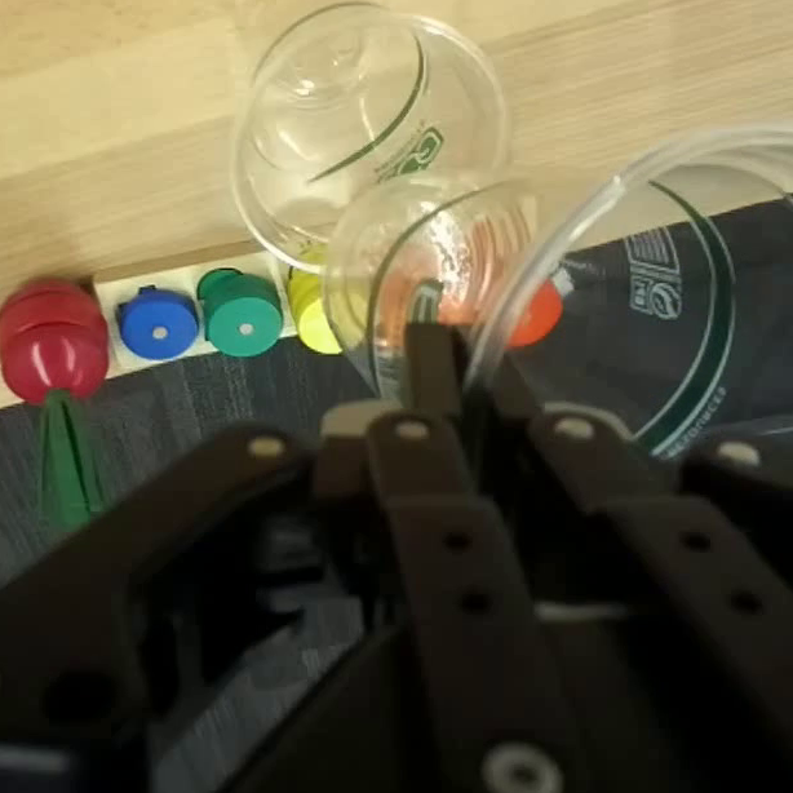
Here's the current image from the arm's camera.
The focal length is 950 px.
Set the gripper width for the blue disc: how wide is it, in cm? No need to be exact. Number only.
4
